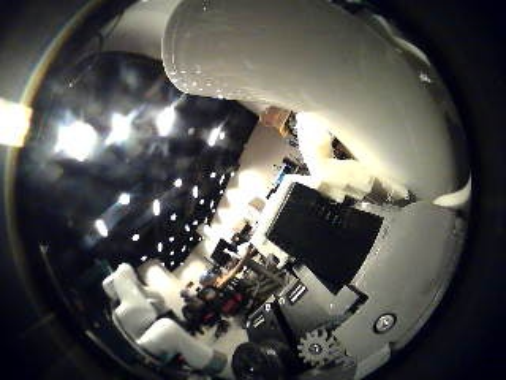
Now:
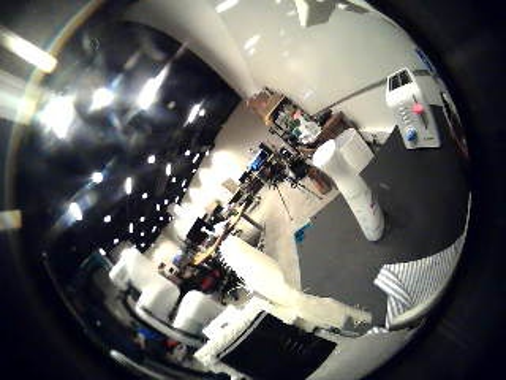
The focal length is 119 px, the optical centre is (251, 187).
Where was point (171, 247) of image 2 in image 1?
[200, 267]
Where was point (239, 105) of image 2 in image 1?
[257, 124]
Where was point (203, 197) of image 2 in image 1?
[231, 217]
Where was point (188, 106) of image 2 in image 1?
[208, 130]
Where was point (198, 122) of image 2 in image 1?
[220, 145]
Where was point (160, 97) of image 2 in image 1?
[179, 124]
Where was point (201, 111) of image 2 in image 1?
[221, 134]
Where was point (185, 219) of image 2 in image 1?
[215, 239]
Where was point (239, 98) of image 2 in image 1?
[257, 118]
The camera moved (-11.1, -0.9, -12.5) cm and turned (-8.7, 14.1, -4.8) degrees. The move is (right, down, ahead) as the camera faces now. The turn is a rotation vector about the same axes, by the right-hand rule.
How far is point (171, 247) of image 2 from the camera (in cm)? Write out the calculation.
Same point in image 1: (200, 267)
Lens distortion: too large to triangulate
Estimated depth ≈ 595.8 cm
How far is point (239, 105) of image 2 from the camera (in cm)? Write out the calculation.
Same point in image 1: (257, 124)
Lens distortion: too large to triangulate
Estimated depth ≈ 549.9 cm
